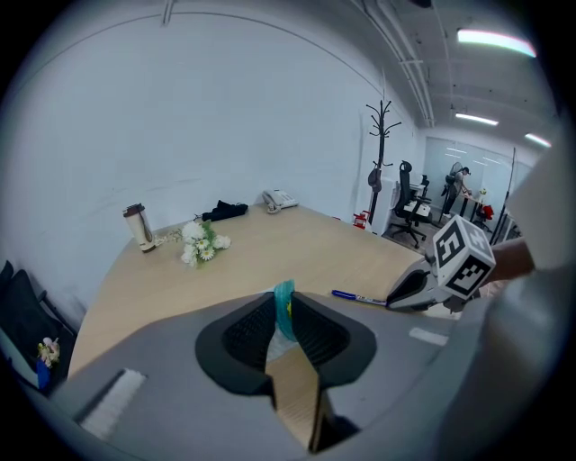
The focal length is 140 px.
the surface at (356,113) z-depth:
114.7 centimetres.
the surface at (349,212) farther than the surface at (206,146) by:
99.9 centimetres.
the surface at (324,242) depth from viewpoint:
45.0 centimetres.
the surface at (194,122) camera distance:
51.9 centimetres.
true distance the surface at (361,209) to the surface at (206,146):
187.7 centimetres.
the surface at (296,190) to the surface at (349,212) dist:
91.3 centimetres.
